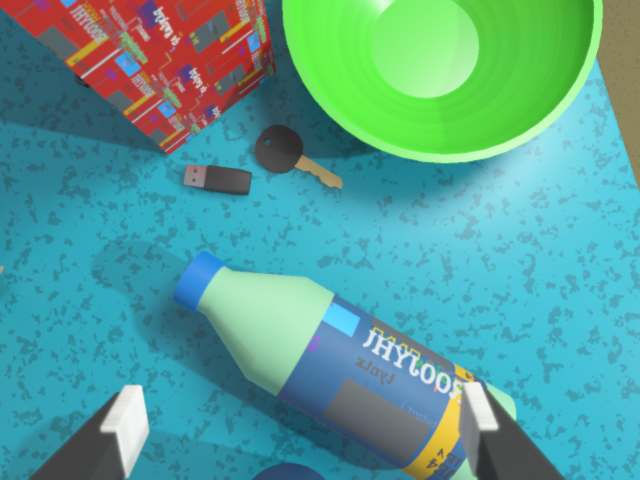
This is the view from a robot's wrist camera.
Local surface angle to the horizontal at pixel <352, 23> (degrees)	35
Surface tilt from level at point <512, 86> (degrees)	39
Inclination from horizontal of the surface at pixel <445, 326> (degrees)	0
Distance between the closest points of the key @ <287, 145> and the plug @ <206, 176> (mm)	7
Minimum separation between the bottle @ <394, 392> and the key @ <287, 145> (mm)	57
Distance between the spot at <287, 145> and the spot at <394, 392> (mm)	149
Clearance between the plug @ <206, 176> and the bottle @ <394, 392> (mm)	40
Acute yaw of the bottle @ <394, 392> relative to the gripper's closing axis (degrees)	31
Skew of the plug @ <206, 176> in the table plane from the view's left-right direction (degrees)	8
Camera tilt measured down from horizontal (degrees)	85
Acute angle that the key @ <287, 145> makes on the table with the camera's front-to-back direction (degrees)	61
